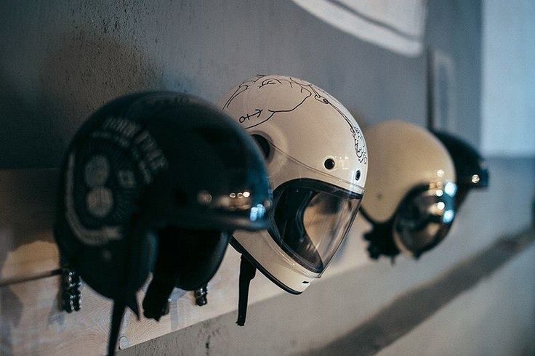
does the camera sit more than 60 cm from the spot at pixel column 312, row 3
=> yes
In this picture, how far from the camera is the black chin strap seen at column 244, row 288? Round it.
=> Close to 97 cm.
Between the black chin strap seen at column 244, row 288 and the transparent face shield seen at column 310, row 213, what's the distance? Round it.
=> Roughly 13 cm.
